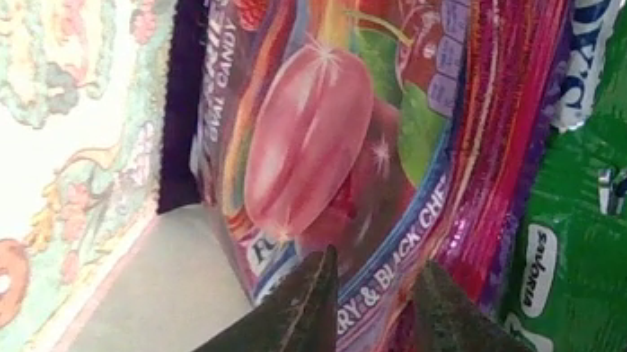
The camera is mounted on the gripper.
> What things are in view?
Candy packet, green packet, patterned cloth, dark gripper fingers
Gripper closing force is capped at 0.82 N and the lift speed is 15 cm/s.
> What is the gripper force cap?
The closing force is capped at 0.82 N.
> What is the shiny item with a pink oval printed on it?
It is a packet of oval candy.
> Which is nearer to the fingertips of the gripper, the purple packet at <185, 22> or the point at <358, 94>?
the point at <358, 94>
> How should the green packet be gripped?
Pinch it gently by an edge so the wrapper doesn't tear and the contents aren't crushed.
